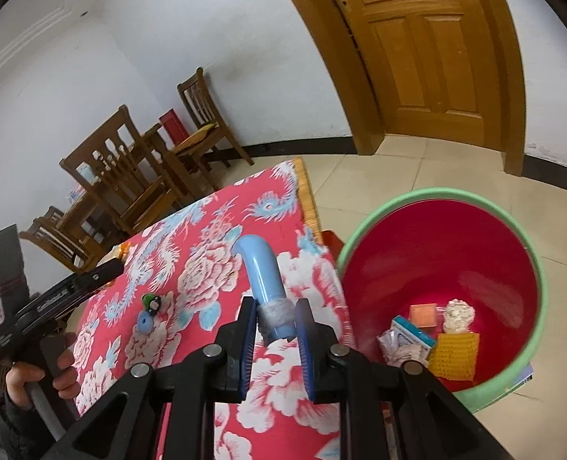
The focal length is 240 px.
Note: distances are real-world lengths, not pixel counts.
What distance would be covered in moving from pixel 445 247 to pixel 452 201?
7.7cm

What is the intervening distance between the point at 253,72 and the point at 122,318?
1.54m

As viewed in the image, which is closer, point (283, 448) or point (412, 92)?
point (283, 448)

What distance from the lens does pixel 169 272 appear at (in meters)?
0.35

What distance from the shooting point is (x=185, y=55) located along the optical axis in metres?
1.43

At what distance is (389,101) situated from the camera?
1.21m

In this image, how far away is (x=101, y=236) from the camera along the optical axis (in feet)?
4.93

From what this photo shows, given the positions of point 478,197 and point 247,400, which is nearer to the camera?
point 247,400

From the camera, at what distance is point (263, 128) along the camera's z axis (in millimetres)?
1698

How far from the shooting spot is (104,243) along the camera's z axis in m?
1.22

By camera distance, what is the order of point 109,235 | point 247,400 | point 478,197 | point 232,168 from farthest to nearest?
point 232,168 > point 109,235 > point 478,197 > point 247,400

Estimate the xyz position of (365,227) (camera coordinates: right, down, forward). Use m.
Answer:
(0.099, -0.003, 0.281)

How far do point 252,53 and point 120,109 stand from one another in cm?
85.9

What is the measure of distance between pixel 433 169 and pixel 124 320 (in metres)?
1.33

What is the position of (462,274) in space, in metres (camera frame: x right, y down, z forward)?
(0.282, 0.066, 0.297)

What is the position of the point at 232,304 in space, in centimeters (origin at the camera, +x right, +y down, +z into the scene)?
(-5.5, 8.1, 24.8)

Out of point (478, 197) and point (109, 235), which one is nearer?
point (478, 197)

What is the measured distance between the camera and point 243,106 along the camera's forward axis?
1616mm

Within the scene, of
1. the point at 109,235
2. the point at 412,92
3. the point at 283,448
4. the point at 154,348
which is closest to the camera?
the point at 283,448

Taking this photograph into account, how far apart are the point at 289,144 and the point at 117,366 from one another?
1687mm

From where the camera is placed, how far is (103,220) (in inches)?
65.74

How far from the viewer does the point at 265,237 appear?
306 millimetres

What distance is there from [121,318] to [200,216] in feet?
0.79
